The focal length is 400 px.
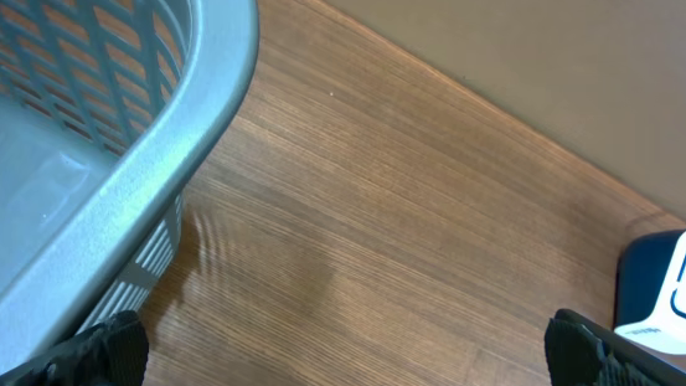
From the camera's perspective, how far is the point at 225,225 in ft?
1.24

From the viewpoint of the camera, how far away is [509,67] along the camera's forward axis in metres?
0.45

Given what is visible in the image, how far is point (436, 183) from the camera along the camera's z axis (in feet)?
1.46

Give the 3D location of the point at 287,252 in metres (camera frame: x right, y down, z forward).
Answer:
(-0.053, 0.056, 0.383)

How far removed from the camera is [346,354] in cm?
36.7

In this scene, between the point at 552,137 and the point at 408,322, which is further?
the point at 552,137

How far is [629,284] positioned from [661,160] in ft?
0.49

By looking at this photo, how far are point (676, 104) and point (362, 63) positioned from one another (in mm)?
326

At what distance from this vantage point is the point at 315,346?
1.191ft

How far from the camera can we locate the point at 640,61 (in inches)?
14.53

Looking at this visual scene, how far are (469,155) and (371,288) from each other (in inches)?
7.72

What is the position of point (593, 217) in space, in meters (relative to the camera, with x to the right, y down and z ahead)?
(0.305, 0.030, 0.483)

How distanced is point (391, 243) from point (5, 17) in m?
0.34

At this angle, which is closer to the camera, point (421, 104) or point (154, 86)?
point (154, 86)

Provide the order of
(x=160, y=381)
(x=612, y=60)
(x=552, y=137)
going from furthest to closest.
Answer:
(x=552, y=137), (x=612, y=60), (x=160, y=381)

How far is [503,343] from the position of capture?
0.41 m

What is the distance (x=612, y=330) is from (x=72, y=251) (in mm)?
520

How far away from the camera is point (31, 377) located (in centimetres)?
6.5

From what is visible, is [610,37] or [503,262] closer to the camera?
[610,37]

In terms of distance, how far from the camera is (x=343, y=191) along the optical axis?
0.42 m

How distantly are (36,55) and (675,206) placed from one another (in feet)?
2.23

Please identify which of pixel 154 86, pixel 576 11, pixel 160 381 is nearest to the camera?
pixel 154 86

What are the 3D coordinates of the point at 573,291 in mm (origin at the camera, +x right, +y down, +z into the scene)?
(258, 110, 445)
